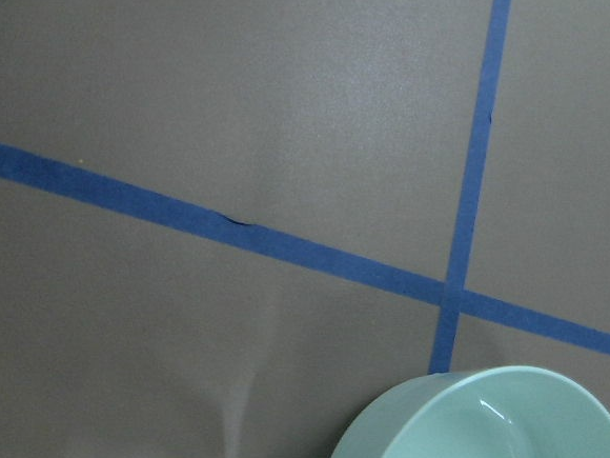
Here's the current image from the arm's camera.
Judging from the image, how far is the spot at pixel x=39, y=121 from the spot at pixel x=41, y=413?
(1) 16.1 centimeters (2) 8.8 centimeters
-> (2)
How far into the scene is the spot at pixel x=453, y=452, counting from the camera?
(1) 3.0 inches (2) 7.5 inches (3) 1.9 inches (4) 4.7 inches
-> (2)
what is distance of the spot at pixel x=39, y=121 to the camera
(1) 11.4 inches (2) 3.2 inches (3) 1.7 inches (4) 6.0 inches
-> (4)
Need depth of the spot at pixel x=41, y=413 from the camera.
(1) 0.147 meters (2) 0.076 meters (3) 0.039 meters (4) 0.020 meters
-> (1)
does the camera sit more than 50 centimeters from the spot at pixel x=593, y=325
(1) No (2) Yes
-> (1)
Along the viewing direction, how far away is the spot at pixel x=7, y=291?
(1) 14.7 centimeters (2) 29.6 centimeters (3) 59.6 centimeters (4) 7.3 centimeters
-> (1)
